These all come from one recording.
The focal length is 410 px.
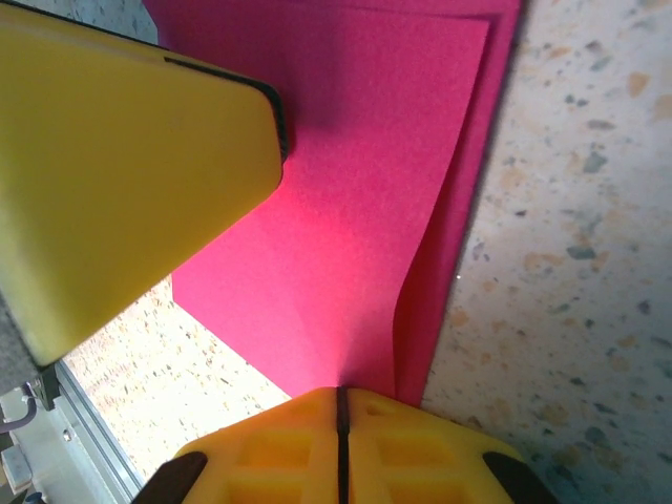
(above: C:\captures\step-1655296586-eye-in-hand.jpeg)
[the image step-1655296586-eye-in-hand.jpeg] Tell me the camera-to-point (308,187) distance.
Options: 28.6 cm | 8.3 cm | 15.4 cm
8.3 cm
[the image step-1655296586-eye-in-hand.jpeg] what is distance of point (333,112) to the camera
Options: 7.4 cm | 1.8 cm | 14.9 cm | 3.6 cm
7.4 cm
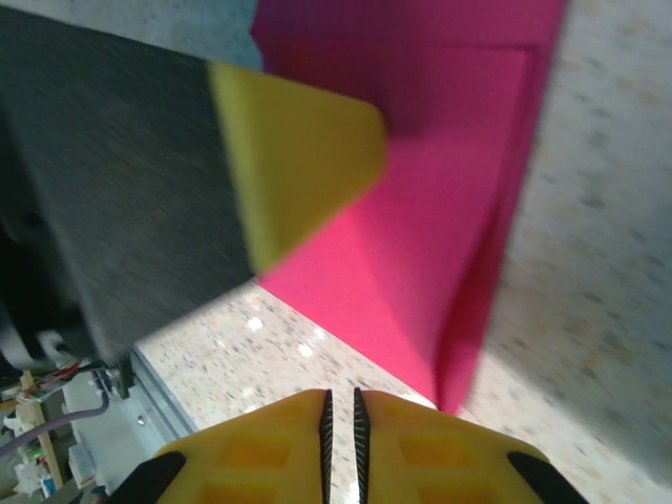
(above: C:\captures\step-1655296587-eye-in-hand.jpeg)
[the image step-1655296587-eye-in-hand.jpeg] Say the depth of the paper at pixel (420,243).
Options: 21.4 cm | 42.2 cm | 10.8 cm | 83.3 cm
10.8 cm
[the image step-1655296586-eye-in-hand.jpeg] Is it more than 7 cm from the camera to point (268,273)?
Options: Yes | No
Yes
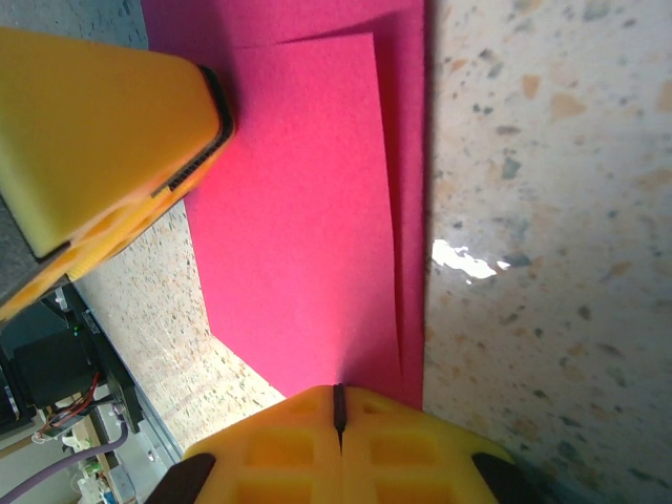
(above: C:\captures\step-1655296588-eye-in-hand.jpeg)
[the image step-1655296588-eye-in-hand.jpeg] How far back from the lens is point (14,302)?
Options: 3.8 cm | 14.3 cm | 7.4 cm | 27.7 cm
7.4 cm
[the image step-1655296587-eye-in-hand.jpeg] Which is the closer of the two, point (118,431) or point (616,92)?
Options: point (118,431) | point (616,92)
point (616,92)
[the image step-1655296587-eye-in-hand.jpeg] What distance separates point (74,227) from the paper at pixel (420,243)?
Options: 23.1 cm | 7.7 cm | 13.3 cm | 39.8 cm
7.7 cm
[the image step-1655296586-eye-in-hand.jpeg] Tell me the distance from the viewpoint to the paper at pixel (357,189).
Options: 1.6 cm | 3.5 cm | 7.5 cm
7.5 cm
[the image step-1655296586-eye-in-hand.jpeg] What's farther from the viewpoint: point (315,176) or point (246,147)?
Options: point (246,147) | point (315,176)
point (315,176)
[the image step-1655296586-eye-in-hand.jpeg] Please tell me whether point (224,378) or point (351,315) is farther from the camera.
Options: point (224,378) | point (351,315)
point (224,378)
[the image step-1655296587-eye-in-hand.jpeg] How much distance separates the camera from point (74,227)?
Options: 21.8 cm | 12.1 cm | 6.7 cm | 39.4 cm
6.7 cm
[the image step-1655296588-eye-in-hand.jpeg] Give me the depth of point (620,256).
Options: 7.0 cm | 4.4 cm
4.4 cm
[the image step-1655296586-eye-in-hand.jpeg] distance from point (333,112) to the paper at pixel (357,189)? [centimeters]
1.4 cm
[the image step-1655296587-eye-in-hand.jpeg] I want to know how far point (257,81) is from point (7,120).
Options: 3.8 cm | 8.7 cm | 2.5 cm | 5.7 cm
3.8 cm
